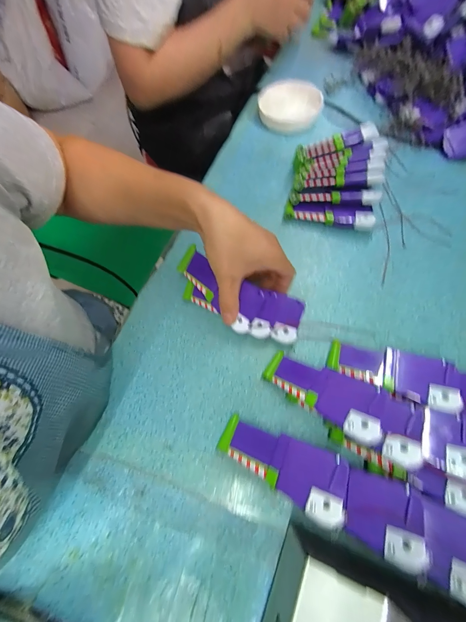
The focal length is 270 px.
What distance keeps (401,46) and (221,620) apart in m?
0.89

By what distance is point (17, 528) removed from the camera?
179mm

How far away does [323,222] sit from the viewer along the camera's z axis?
378mm

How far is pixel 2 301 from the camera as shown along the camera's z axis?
0.583 ft

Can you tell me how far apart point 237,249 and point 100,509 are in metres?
0.28

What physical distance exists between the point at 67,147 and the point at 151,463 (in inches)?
13.52

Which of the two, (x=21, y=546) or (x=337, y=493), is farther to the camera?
(x=21, y=546)

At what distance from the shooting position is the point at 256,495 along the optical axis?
0.861 feet

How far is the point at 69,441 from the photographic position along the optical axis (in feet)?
0.96

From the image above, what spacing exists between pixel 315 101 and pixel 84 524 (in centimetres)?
71.1

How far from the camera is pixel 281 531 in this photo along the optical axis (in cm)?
24.9

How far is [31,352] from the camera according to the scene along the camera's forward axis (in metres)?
0.19

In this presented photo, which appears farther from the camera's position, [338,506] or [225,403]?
[225,403]

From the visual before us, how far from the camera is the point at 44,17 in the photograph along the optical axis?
169.4 cm

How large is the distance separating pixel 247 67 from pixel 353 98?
9.14 inches

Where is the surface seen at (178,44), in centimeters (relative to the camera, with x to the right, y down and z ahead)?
(-12.7, -61.3, 62.4)

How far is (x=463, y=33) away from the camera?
0.48m

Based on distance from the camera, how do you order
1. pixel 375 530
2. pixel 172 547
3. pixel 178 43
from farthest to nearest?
1. pixel 178 43
2. pixel 172 547
3. pixel 375 530

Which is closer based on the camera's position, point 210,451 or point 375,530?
point 375,530

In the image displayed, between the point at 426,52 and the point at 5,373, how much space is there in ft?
2.57

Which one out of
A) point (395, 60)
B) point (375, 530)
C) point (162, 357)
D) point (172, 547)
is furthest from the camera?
point (395, 60)

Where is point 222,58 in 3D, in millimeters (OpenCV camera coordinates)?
(-23, -554, 596)

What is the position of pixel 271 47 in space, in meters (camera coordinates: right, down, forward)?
(0.076, -0.518, 0.533)
